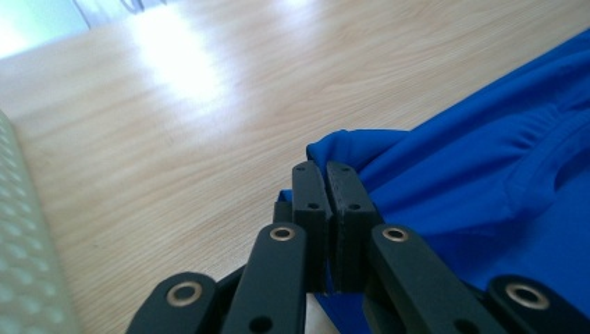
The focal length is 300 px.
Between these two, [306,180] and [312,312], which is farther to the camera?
[312,312]

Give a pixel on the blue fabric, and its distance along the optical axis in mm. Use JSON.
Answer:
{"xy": [487, 173], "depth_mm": 186}

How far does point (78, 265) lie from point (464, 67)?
0.324m

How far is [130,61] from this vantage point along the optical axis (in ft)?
0.993

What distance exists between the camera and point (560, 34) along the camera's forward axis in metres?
0.291

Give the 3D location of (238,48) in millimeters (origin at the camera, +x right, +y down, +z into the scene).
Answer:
(-57, -121, 306)

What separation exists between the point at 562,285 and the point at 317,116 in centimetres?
17.6

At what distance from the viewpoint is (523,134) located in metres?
0.198

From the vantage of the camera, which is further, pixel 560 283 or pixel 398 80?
pixel 398 80

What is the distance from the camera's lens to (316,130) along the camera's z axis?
0.228 m

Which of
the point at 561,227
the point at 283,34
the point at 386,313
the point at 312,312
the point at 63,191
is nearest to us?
the point at 386,313

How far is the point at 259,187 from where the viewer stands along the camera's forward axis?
198 mm

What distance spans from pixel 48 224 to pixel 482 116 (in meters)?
0.292

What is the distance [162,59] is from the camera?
0.990 ft

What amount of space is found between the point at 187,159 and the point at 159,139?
3.3cm

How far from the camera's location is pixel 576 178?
19.0cm

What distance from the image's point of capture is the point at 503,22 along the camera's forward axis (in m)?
0.310

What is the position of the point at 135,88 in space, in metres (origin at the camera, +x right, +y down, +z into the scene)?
(-0.145, -0.072, 0.273)
